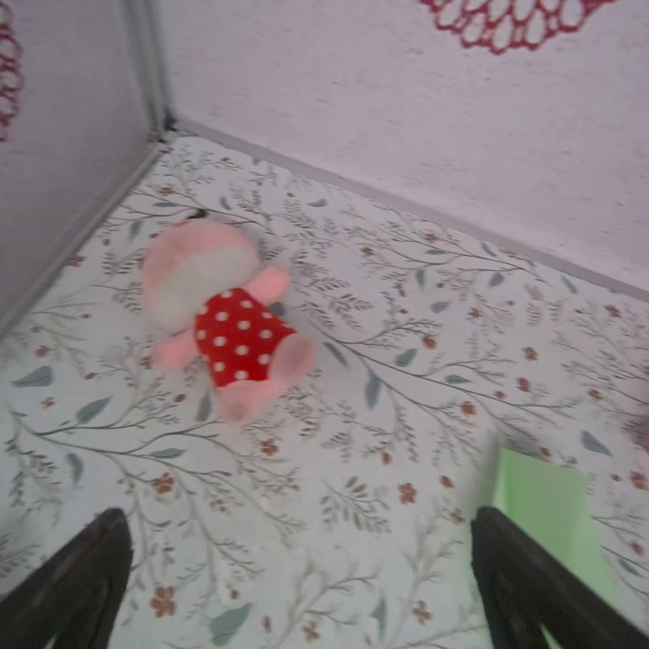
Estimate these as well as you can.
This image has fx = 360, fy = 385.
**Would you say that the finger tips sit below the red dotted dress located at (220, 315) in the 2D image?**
Yes.

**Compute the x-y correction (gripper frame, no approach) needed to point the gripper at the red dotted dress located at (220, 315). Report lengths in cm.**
Left by 6.7 cm, down by 4.4 cm.

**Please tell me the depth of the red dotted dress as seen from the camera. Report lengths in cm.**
30.3 cm.

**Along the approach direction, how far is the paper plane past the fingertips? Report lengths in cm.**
15.8 cm.

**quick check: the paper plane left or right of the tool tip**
Right.

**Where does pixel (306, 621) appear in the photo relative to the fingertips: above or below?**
Below.

